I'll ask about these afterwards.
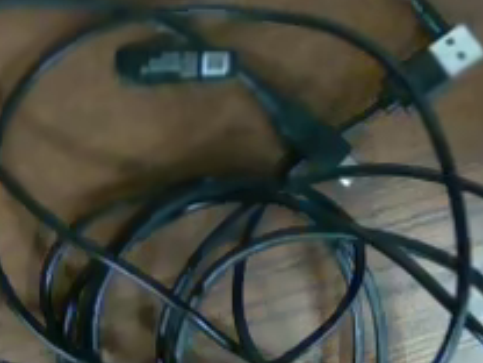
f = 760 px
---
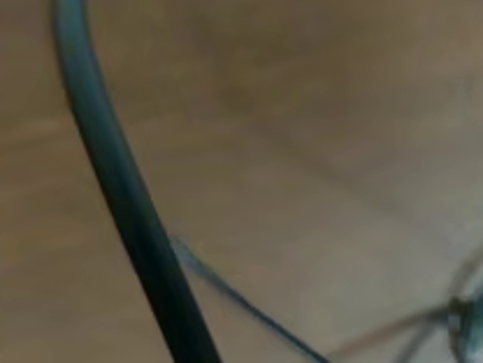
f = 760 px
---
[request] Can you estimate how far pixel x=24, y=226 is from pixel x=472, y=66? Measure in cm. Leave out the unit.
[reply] 20.2
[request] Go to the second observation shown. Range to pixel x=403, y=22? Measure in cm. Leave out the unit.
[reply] 32.7
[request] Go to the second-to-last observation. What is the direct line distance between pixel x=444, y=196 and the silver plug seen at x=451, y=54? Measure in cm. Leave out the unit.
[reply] 4.8
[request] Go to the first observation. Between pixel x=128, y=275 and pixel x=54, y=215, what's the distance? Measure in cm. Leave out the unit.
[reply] 2.9
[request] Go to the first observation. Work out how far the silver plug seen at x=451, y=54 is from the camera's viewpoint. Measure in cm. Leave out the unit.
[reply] 24.8
